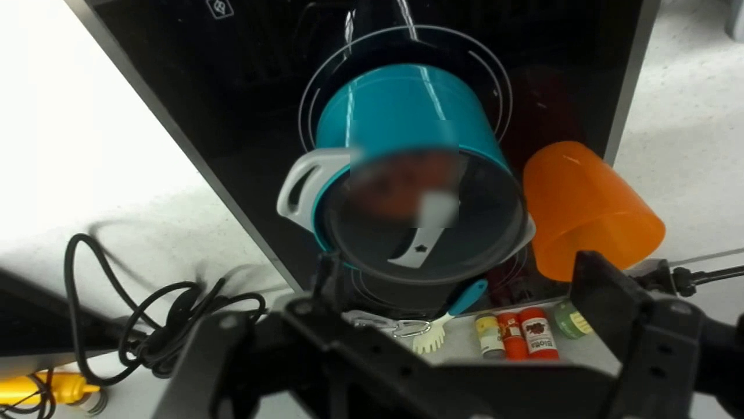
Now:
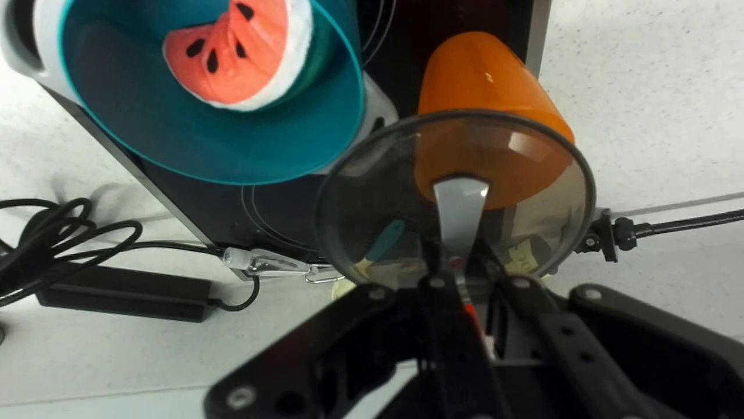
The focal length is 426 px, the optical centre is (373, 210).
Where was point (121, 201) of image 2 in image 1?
[248, 277]
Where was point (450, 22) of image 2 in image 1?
[546, 136]
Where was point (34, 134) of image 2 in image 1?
[197, 231]
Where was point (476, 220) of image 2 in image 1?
hidden
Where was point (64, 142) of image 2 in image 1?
[219, 236]
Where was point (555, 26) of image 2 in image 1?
[628, 131]
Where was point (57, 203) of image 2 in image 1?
[196, 283]
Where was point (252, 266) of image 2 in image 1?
hidden
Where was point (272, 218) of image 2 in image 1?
[371, 284]
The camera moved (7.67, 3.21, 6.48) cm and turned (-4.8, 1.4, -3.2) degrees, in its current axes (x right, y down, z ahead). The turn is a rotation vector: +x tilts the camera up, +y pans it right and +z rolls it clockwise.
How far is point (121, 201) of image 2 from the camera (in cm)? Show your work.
Same point in image 1: (248, 277)
Lens distortion: small
Corrected for the turn = (248, 277) rotated by (4.8, -1.4, 3.2) degrees = (235, 234)
Shift in x = 235 - 121 = 114 px
Pixels from centre = 235 - 373 = -138 px
Depth = (focal length * move right - pixels from centre * move ahead) / shift = (426 * 7.67 - (-138) * 6.48) / 114 = (3267.42 - (-894.24)) / 114 = 4161.66 / 114 = 36.5 cm
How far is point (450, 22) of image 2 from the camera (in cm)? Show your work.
Same point in image 1: (546, 136)
Lens distortion: small
Corrected for the turn = (546, 136) rotated by (4.8, -1.4, 3.2) degrees = (542, 109)
Shift in x = 542 - 450 = 92 px
Pixels from centre = 542 - 373 = 169 px
Depth = (focal length * move right - pixels from centre * move ahead) / shift = (426 * 7.67 - 169 * 6.48) / 92 = (3267.42 - 1095.12) / 92 = 2172.3 / 92 = 23.6 cm
